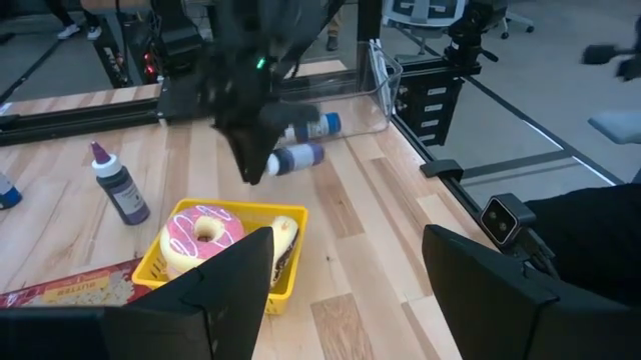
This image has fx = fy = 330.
- Is my hand nearer to the donut at column 203, row 229 or to the small purple bottle at column 114, row 179?
- the donut
